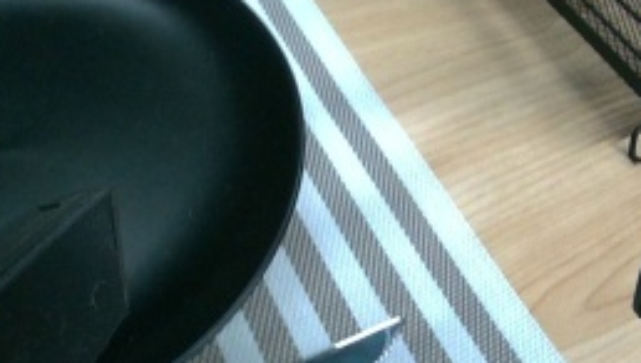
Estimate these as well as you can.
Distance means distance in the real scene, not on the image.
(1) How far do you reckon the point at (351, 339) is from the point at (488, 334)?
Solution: The segment joining the point at (351, 339) and the point at (488, 334) has a length of 2.0 inches.
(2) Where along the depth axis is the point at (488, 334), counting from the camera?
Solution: From the look of it, the point at (488, 334) is 7.5 inches from the camera.
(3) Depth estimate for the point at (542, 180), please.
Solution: The camera sees the point at (542, 180) at a depth of 9.1 inches.
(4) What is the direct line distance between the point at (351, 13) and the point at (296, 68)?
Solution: Between the point at (351, 13) and the point at (296, 68), the distance is 1.9 inches.
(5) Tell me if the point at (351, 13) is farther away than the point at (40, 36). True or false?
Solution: true
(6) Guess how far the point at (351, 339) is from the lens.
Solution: Measured from the camera, the point at (351, 339) is 7.1 inches away.
